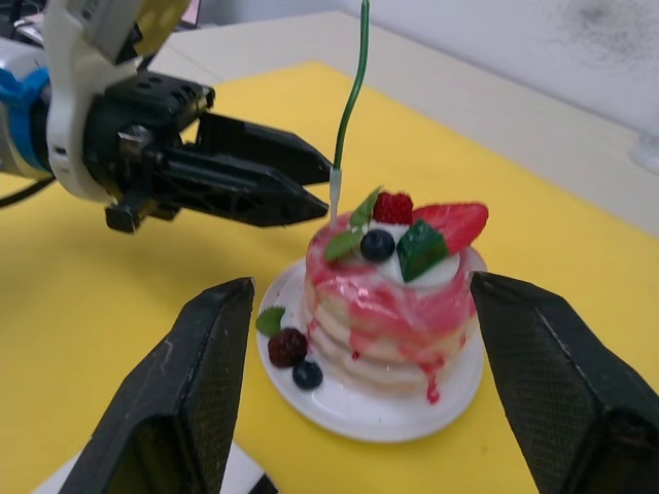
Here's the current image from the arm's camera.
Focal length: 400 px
Q1. From where this photo was taken, how far away is the spot at pixel (596, 463)?
A1. 6.0 cm

Q2. Where along the depth axis is the spot at pixel (356, 330), counting from the camera?
A2. 17.1 cm

Q3. The spot at pixel (596, 463) and the spot at pixel (404, 247): distance?
A3. 11.0 cm

